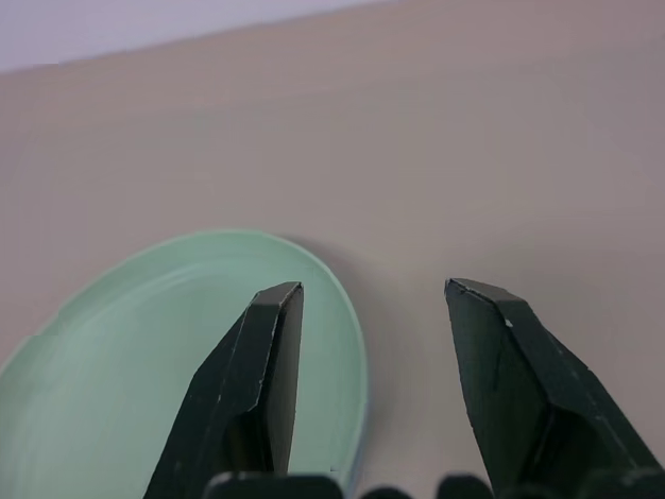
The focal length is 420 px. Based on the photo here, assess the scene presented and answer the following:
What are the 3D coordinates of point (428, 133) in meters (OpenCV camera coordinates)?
(0.071, -0.086, 0.310)

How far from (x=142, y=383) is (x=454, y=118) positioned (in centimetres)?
27.7

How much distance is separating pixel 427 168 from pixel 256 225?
124mm

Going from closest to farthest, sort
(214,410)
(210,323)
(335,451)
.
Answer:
(214,410) < (335,451) < (210,323)

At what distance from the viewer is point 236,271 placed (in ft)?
0.843

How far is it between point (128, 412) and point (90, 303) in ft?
0.258

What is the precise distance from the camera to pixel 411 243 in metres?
0.242

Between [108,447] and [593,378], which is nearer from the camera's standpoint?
[593,378]

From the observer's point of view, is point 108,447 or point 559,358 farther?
point 108,447

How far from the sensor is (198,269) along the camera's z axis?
10.41 inches

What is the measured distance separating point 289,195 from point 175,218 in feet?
0.298

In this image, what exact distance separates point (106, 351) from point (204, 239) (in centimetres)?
8.8

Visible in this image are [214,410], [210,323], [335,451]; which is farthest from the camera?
[210,323]

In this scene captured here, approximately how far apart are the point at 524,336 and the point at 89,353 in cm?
25.3

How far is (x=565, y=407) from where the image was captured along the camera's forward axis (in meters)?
0.063

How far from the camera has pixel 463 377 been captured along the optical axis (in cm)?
9.3

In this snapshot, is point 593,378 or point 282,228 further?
point 282,228

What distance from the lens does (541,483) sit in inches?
2.69

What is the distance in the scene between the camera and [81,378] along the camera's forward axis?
23.6cm

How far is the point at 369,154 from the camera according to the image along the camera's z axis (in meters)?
0.309

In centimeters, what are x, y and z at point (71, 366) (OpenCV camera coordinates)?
(-15.4, 7.0, 24.1)

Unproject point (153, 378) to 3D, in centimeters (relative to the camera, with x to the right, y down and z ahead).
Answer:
(-10.1, 7.2, 23.0)

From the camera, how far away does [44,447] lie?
0.214 meters
